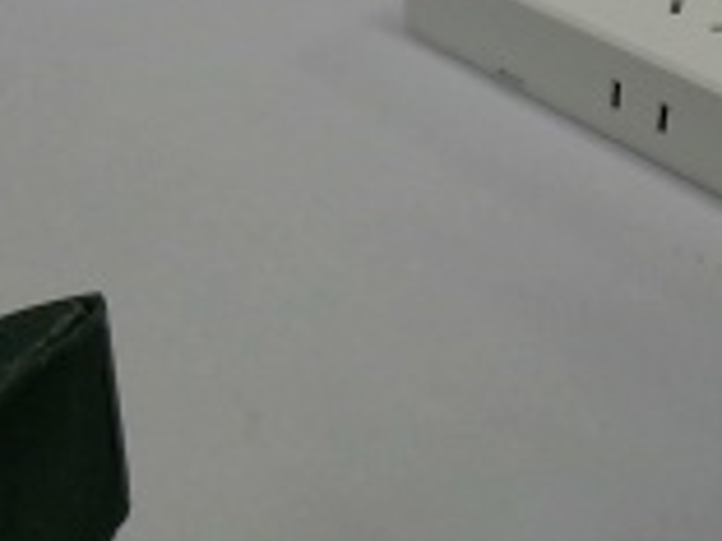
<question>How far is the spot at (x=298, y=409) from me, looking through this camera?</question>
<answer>17.5 centimetres</answer>
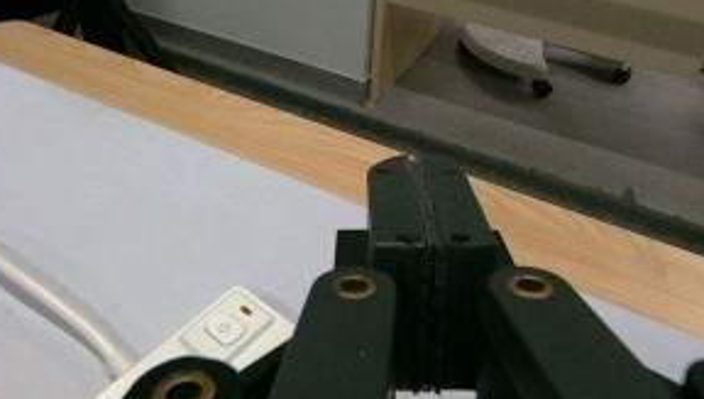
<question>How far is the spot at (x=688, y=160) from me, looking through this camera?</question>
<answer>154.1 centimetres</answer>
